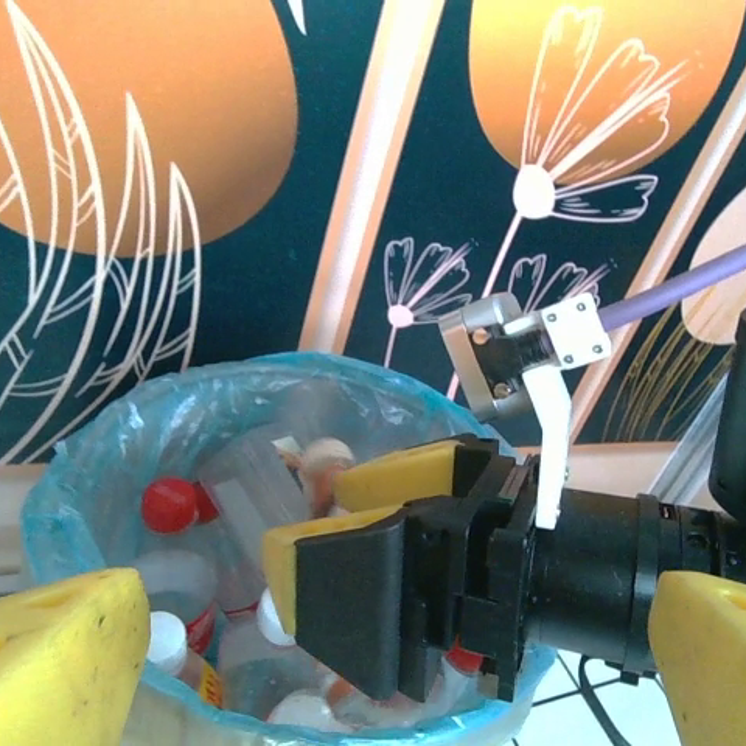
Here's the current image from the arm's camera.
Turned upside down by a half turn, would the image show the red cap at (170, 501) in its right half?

Yes

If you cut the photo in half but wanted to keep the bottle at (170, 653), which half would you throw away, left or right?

Right

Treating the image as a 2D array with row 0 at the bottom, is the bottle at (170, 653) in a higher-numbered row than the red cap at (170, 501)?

No

